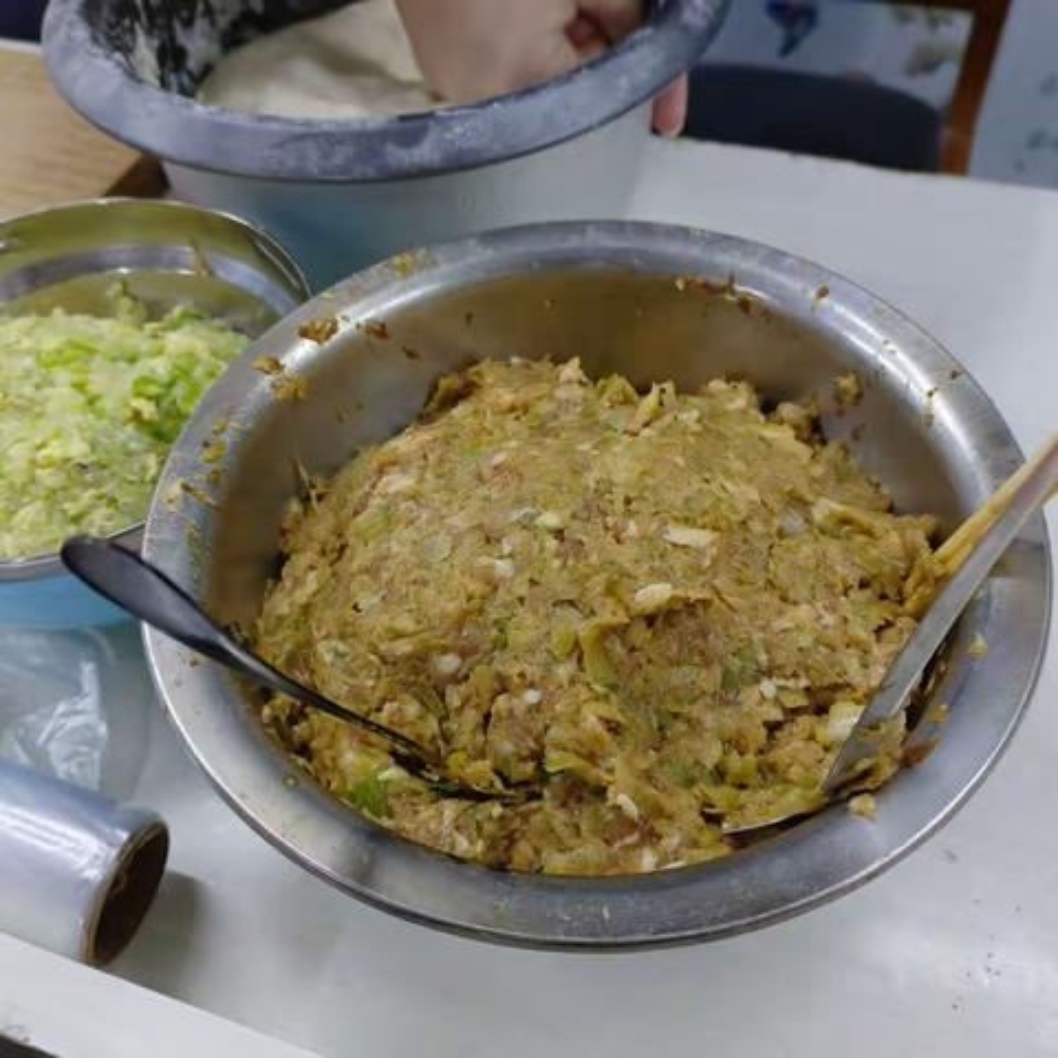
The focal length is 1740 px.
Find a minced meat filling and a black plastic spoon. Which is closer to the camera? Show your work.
Minced meat filling: at (594, 613), depth ≈ 53.9 cm
Black plastic spoon: at (228, 651), depth ≈ 47.9 cm
Compare the depths: 47.9 < 53.9
Closer: black plastic spoon
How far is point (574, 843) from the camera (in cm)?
51.2
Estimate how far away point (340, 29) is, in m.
0.784
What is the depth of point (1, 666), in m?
0.636
